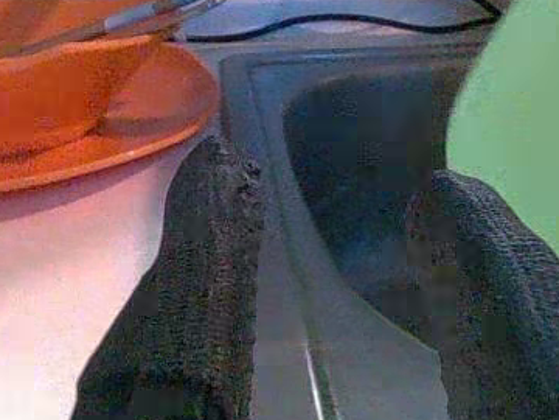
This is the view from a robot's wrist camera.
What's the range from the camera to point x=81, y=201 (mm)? 286
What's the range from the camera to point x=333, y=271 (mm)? 233
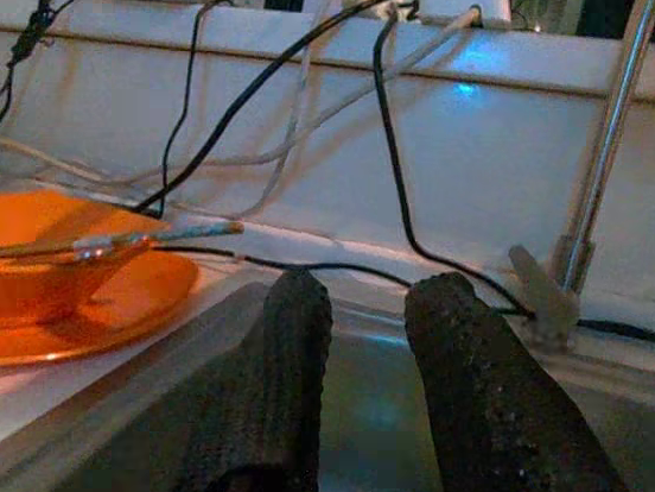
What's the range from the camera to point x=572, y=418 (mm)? 61
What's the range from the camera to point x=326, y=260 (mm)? 465
